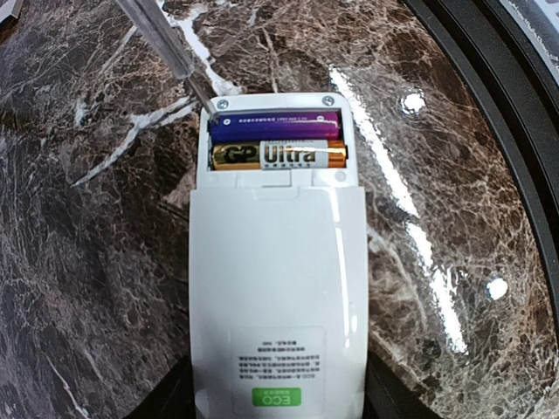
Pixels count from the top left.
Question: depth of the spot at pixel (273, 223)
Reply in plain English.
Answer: I'd say 8.7 centimetres.

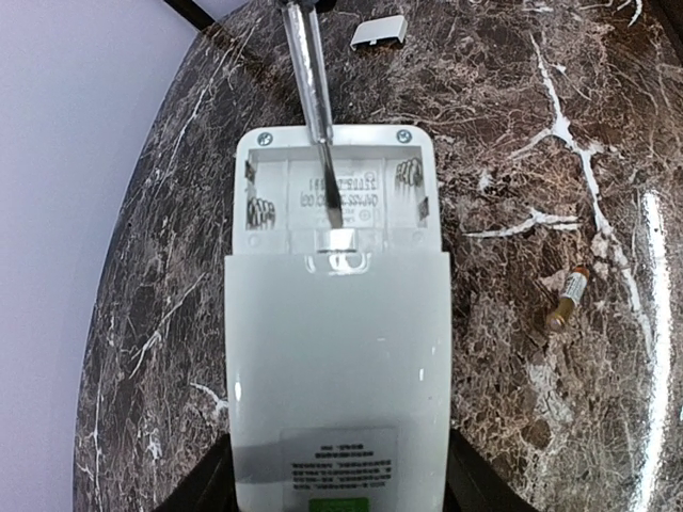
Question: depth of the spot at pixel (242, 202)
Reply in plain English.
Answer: I'd say 8.9 centimetres.

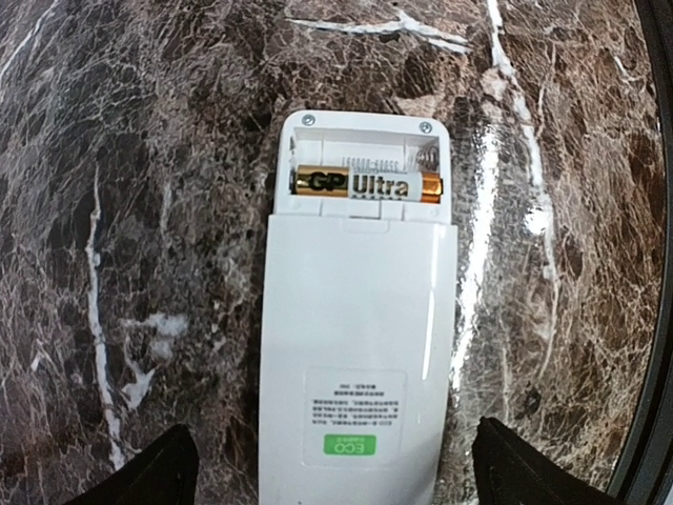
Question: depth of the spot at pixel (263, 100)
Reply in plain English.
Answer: I'd say 12.0 centimetres.

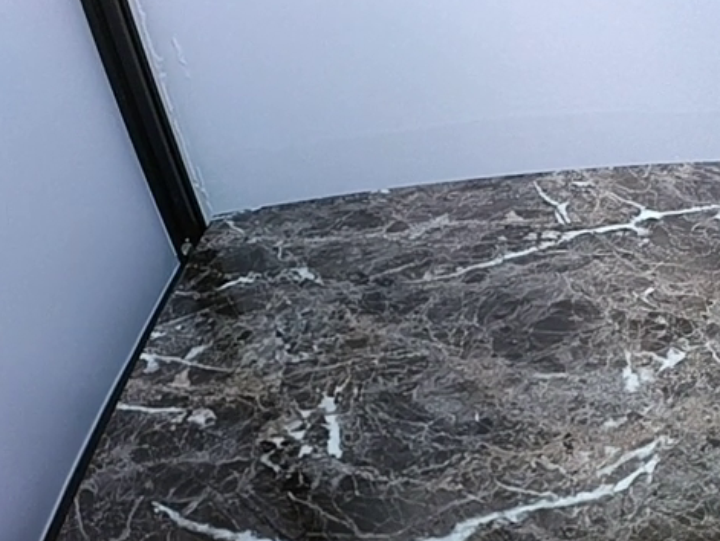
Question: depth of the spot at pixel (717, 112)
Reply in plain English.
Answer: I'd say 41.0 centimetres.

